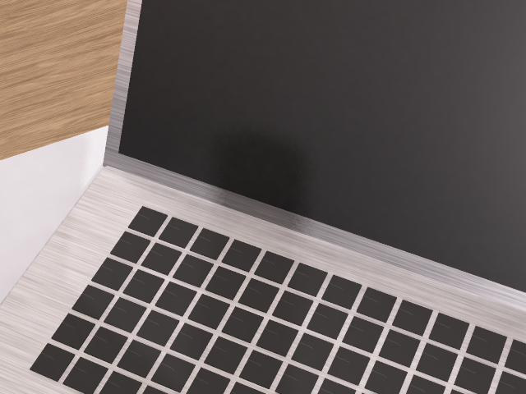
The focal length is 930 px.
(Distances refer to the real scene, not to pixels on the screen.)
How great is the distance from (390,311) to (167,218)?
133 millimetres

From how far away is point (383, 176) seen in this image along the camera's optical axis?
47.4cm

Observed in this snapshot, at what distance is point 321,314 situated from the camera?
1.532 feet

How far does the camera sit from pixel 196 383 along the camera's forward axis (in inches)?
17.51

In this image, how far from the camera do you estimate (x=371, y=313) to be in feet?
1.530

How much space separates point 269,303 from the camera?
1.549 feet

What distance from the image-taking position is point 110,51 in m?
1.641

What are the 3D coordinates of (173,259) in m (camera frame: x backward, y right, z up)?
(-0.491, -0.047, -0.033)

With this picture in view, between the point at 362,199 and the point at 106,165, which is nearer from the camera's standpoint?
the point at 362,199

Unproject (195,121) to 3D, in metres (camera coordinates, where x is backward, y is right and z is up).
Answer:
(-0.507, -0.037, 0.041)

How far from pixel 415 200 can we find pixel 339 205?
41 millimetres

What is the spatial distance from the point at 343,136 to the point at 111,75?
1179 mm

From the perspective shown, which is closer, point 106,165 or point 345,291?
point 345,291

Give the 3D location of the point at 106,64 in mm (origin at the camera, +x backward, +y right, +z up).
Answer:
(-1620, -273, 231)

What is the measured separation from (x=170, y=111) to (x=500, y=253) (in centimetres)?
19.1

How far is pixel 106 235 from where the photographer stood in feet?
1.654

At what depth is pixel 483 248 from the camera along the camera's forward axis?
464mm

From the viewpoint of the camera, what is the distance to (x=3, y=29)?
1688 millimetres

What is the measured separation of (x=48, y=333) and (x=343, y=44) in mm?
207

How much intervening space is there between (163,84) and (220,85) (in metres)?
0.034
